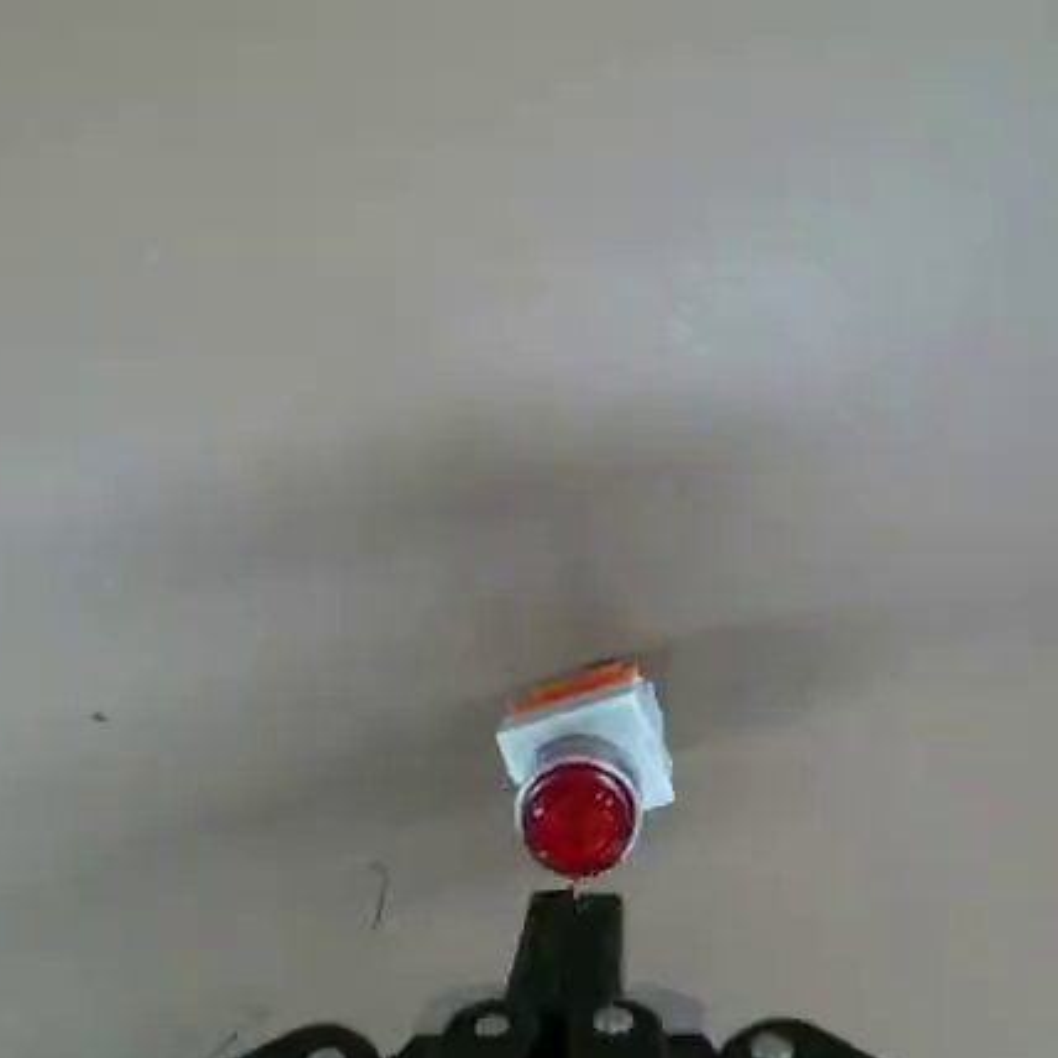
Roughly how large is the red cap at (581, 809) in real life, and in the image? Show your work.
True size ≈ 2.4 cm
Endpoints: (551, 871), (603, 767)
Size in the image = √((603 - 551)² + (871 - 767)²) = 116 px
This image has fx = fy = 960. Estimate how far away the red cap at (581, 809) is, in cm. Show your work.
Distance = focal length × true size / size in the image = 960 × 2.4 / 116 = 19.9 cm
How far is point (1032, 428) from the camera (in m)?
0.259
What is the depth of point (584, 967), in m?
0.123
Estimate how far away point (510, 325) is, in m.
0.256
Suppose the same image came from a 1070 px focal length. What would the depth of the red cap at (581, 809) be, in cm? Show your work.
Distance = focal length × true size / size in the image = 1070 × 2.4 / 116 = 22.1 cm
